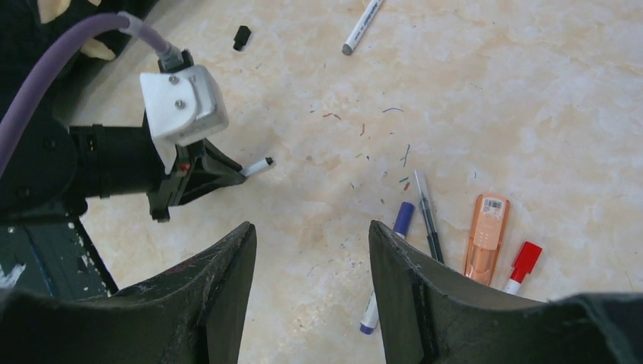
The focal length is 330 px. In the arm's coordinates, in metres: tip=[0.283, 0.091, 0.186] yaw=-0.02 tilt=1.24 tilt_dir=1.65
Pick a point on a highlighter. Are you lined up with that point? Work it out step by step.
Highlighter: pixel (492, 204)
Spot straight below the gripper: (366, 269)
Offset right in the picture ≈ 0.113 m
Offset up in the picture ≈ 0.049 m
Picture right, in the arm's axes = (cos(yaw), sin(yaw)) = (cos(-0.02), sin(-0.02)) = (1.000, -0.020)
Picture up, in the arm's axes = (-sin(yaw), cos(yaw)) = (0.020, 1.000)
Move = offset right × picture right + offset up × picture up = 0.113 × (1.000, -0.020) + 0.049 × (0.020, 1.000) = (0.114, 0.047) m
New position = tip + move = (0.283, 0.091) + (0.114, 0.047) = (0.397, 0.138) m
Distance to move = √(0.114² + 0.047²) = 0.123 m
Lined up (within 0.02 m)? 0.123 ≥ 0.02, so no
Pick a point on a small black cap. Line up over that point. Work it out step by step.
Small black cap: pixel (244, 32)
Spot straight below the gripper: (366, 269)
Offset right in the picture ≈ -0.148 m
Offset up in the picture ≈ 0.310 m
Picture right, in the arm's axes = (cos(yaw), sin(yaw)) = (cos(-0.02), sin(-0.02)) = (1.000, -0.020)
Picture up, in the arm's axes = (-sin(yaw), cos(yaw)) = (0.020, 1.000)
Move = offset right × picture right + offset up × picture up = -0.148 × (1.000, -0.020) + 0.310 × (0.020, 1.000) = (-0.142, 0.313) m
New position = tip + move = (0.283, 0.091) + (-0.142, 0.313) = (0.141, 0.404) m
Distance to move = √((-0.142)² + 0.313²) = 0.344 m
Lined up to begin with (within 0.02 m)? 0.344 ≥ 0.02, so no
